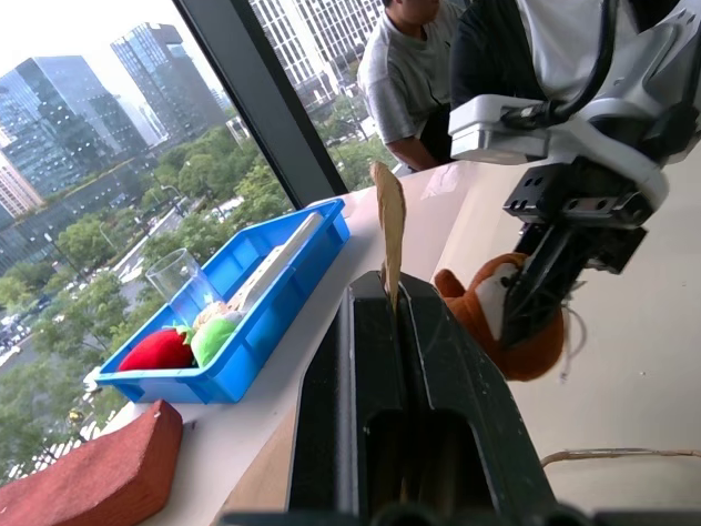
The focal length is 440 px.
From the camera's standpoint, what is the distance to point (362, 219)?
2.314ft

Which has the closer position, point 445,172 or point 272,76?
point 445,172

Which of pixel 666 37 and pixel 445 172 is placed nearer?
pixel 666 37

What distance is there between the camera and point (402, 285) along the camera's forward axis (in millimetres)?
83

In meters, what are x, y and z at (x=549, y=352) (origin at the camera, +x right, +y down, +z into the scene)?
(0.098, 0.044, 0.216)

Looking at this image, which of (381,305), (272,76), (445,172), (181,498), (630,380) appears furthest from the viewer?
(272,76)

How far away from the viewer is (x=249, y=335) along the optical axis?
0.47 metres

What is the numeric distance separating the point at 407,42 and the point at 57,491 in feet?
3.72

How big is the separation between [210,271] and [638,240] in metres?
0.60

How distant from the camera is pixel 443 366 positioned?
6.4 cm

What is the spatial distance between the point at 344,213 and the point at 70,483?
0.53m

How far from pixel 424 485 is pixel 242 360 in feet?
1.37

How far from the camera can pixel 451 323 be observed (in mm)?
72

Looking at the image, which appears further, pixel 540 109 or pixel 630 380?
pixel 630 380

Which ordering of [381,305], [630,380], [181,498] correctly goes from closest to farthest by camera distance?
[381,305] → [630,380] → [181,498]

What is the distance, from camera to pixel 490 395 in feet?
0.21

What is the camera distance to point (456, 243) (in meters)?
0.50

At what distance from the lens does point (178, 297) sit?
0.57 m

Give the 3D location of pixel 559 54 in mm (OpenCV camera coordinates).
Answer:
(412, -411, 865)

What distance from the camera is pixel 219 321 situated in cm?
49.4

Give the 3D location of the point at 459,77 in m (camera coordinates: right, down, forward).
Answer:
(0.225, -0.385, 0.912)

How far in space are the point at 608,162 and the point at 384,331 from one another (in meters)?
0.19

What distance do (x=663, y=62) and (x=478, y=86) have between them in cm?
74.1
